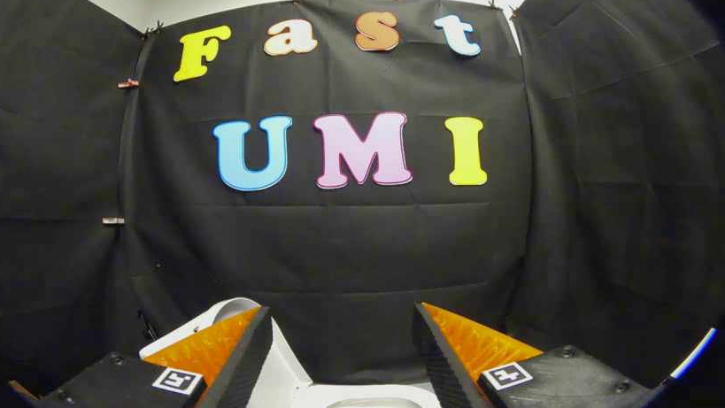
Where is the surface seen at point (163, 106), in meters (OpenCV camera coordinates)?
(-0.947, -0.528, 1.075)

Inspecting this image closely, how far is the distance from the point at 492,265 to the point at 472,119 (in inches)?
27.12

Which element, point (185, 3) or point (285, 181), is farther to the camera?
point (185, 3)

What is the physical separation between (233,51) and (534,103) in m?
1.478

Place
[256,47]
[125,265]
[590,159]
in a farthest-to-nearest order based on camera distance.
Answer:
[256,47] > [125,265] > [590,159]

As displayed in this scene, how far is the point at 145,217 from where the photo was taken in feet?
3.304

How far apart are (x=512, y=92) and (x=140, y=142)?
1.780 m

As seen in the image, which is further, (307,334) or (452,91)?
(452,91)

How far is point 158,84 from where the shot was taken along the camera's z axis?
1.097m

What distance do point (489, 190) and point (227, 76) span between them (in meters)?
1.282

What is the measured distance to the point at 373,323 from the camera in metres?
1.023

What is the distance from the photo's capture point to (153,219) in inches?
39.69

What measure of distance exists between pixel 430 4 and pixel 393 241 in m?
1.509

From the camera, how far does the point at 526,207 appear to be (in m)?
1.073

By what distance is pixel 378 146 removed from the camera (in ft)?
3.535

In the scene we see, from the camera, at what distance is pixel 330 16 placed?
47.55 inches

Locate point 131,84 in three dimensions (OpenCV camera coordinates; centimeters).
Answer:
(-122.8, -72.5, 105.3)

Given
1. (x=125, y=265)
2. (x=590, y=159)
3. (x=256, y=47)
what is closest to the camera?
(x=590, y=159)

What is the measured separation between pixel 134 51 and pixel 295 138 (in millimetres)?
1316

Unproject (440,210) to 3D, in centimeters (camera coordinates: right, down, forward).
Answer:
(29.0, 2.8, 105.4)

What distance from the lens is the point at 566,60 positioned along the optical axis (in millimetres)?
892

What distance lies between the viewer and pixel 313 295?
1016mm
